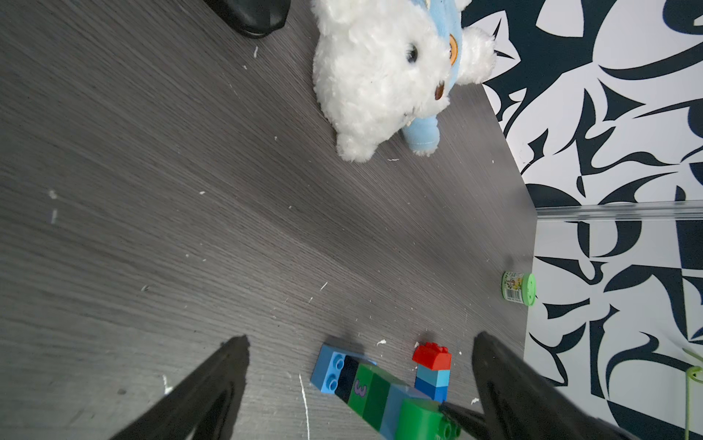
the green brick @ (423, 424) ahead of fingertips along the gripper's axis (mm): 23
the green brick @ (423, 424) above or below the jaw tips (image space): below
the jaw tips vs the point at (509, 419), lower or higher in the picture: higher
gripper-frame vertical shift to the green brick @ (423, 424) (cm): down 10.2
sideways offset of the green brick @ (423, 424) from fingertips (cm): right 4.3
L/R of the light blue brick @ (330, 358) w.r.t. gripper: left
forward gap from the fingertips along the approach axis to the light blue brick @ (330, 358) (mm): 82
